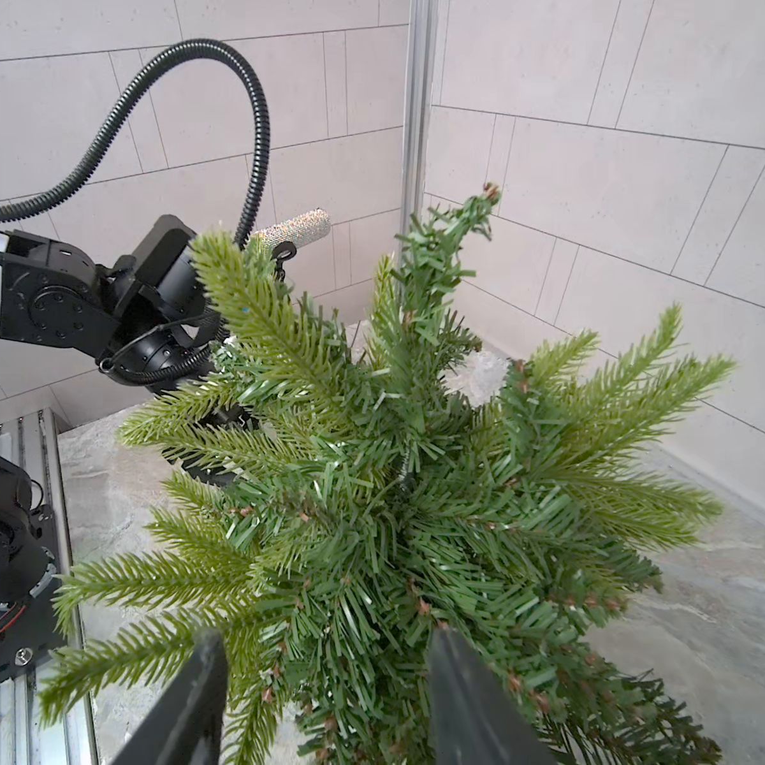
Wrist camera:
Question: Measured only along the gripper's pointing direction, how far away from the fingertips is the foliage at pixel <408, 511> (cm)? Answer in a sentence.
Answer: The forward offset of the foliage at pixel <408, 511> from the gripper's fingertips along the gripper's pointing direction is 9.4cm.

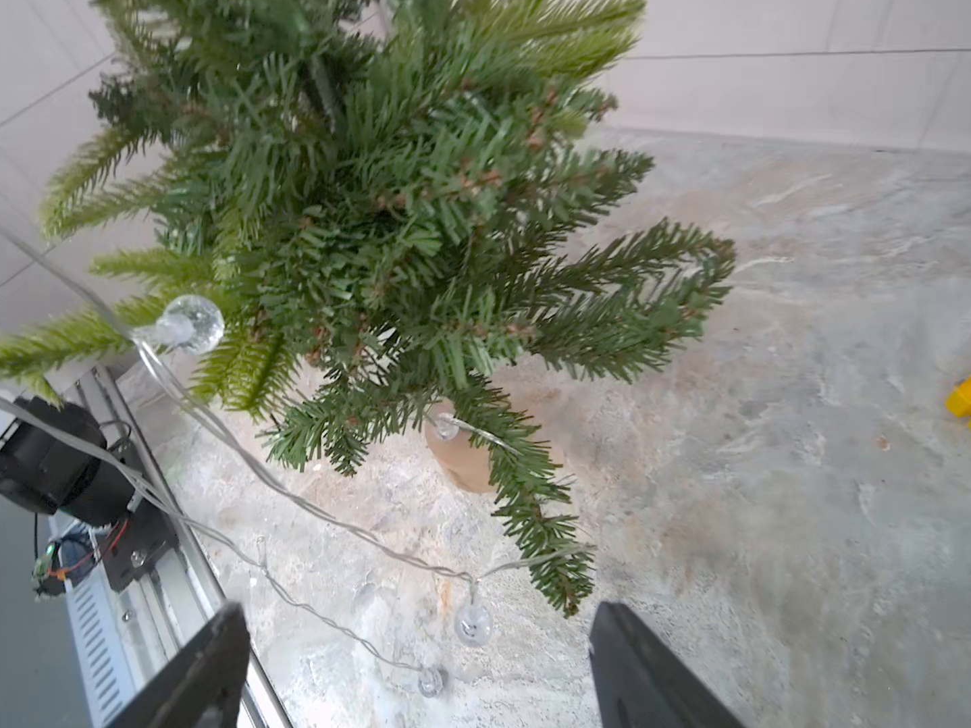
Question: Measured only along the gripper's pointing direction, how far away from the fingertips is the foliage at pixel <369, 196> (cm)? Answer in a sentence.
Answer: The forward offset of the foliage at pixel <369, 196> from the gripper's fingertips along the gripper's pointing direction is 11.3cm.

